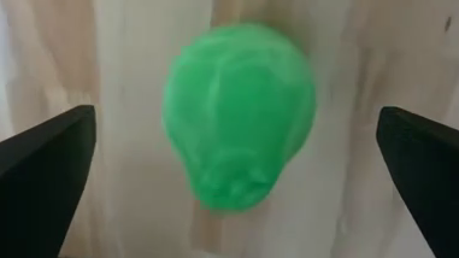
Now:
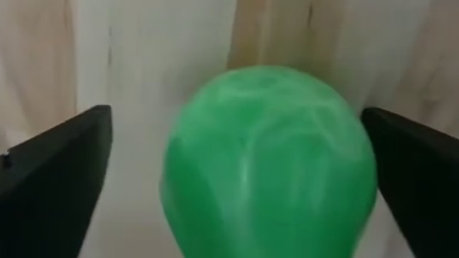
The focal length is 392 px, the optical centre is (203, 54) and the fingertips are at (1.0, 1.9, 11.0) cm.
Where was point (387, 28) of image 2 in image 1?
out of view
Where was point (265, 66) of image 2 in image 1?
[238, 25]
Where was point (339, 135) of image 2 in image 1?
[280, 65]
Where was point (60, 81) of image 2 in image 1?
[85, 47]
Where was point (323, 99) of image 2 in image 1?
[272, 43]
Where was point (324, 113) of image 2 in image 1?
[272, 52]
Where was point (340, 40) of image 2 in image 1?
[295, 3]
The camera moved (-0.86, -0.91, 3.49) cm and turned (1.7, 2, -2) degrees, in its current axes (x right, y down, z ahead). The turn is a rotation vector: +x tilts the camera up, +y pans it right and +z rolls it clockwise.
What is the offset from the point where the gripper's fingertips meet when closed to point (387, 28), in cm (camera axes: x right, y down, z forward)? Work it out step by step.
Same point in image 1: out of view, so can't triangulate
Depth by eye ≈ 10.0 cm
Right of the camera = (x - centre x) × depth / focal length = (387 - 203) × 10.0 / 392 = 4.7 cm
Down from the camera = (y - centre y) × depth / focal length = (28 - 54) × 10.0 / 392 = -0.7 cm
Offset = (right, down, depth) - fingertips = (4.7, -0.7, 10.0) - (1.0, 1.9, 11.0) = (3.7, -2.6, -1.0) cm
Between the fingers? no
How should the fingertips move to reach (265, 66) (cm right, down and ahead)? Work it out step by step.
Same point in image 1: (238, 25)
Lens distortion: small
With the camera's turn undone = (238, 25) rotated by (-1.7, -2, 2) degrees = (225, 38)
Disparity in x = 225 - 265 = -40 px
Pixels from centre = 225 - 203 = 22 px
Depth = (focal length × move right - pixels from centre × move ahead) / disparity = (392 × (-0.86) - 22 × 3.49) / (-40) = (-337.12 - 76.78) / (-40) = -413.9 / (-40) = 10.3 cm
Right of the camera = (x - centre x) × depth / focal length = (265 - 203) × 10.3 / 392 = 1.6 cm
Down from the camera = (y - centre y) × depth / focal length = (66 - 54) × 10.3 / 392 = 0.3 cm
Offset = (right, down, depth) - fingertips = (1.6, 0.3, 10.3) - (1.0, 1.9, 11.0) = (0.6, -1.6, -0.7) cm
Between the fingers? maybe
